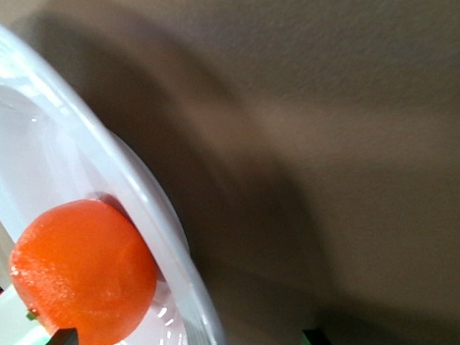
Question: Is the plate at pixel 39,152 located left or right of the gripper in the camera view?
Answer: left

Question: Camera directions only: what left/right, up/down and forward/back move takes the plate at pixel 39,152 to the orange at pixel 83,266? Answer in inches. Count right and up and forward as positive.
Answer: [1.6, -2.1, -1.9]

